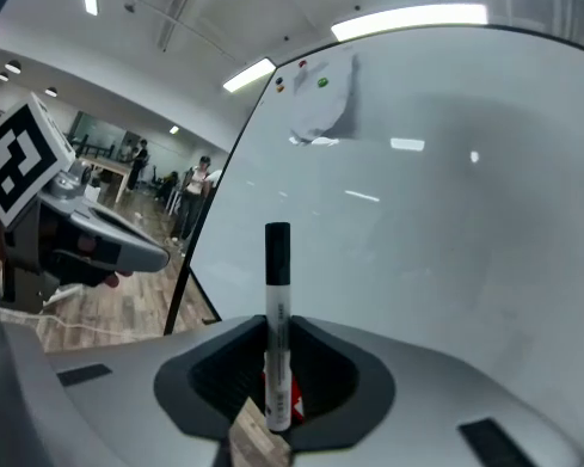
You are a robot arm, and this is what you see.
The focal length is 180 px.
At what distance from the camera does the white whiteboard marker at 277,333 appear? In centimetres, please.
Answer: 10.9 centimeters
Determine the distance from the spot at 320,67 to the white whiteboard marker at 277,333. In centimetres, please.
Answer: 61.1 centimeters
Work out how far the spot at 289,167 is from the camera's viewpoint. In centimetres, please.
Answer: 39.5 centimeters
So how far is the spot at 289,167 from the spot at 338,357? In centimetres, please.
Answer: 38.6 centimeters
distance camera the spot at 338,357
In centimetres, please.
Answer: 6.7 centimeters
Determine the distance from the spot at 256,323 to the spot at 221,308. In centimetres, please.
Answer: 40.9 centimeters
